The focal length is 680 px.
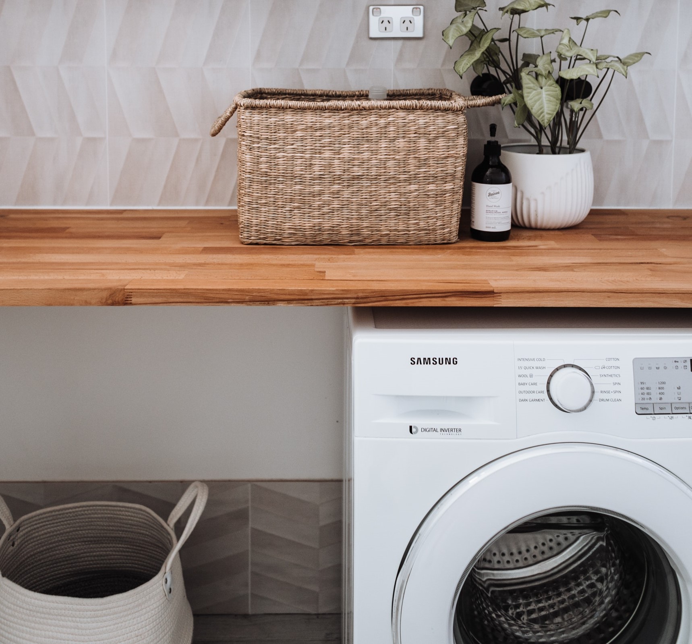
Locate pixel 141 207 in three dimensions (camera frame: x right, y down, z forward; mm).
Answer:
(-461, -259, 1545)

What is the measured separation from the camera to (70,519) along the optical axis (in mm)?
1473

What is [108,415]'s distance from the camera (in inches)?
62.2

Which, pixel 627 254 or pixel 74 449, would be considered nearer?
pixel 627 254

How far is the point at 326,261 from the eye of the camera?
3.69ft

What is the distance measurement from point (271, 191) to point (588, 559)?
31.8 inches

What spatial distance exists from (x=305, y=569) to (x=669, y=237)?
110cm

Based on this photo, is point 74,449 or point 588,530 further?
point 74,449

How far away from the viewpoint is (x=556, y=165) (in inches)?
52.0

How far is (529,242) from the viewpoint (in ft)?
4.14

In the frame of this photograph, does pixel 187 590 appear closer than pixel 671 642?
No

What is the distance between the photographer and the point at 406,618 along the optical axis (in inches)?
38.0

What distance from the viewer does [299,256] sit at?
1159 mm

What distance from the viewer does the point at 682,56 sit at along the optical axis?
1479 millimetres

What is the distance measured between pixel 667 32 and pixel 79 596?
178 centimetres

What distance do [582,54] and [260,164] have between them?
605 mm

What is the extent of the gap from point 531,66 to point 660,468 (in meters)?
0.78

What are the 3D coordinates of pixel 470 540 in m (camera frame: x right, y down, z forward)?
(0.17, 0.30, 0.93)

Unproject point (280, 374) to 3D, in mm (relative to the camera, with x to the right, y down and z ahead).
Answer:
(-149, 120, 1572)

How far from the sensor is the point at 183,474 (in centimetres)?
161

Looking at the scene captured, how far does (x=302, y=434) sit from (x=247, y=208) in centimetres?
60
